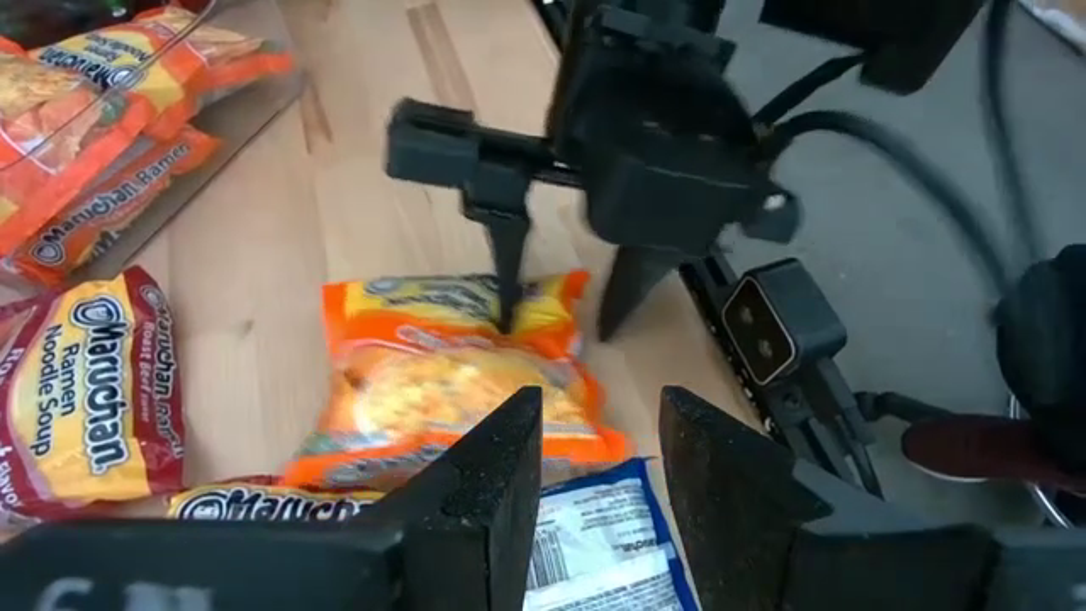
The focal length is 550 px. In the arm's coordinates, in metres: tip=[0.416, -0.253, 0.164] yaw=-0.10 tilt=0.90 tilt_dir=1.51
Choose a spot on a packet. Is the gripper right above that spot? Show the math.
Packet: at (92, 425)
Spot straight below the gripper: (589, 526)
Offset right in the image ≈ -0.229 m
Offset up in the image ≈ 0.045 m
Image right, in the arm's axes = (cos(yaw), sin(yaw)) = (cos(-0.10), sin(-0.10)) = (0.995, -0.100)
Image up, in the arm's axes = (-sin(yaw), cos(yaw)) = (0.100, 0.995)
Move = offset right × image right + offset up × image up = -0.229 × (0.995, -0.100) + 0.045 × (0.100, 0.995) = (-0.223, 0.068) m
New position = tip + move = (0.416, -0.253) + (-0.223, 0.068) = (0.193, -0.185) m
Distance to move = √((-0.223)² + 0.068²) = 0.233 m
Lined up (within 0.02 m)? 0.233 ≥ 0.02, so no
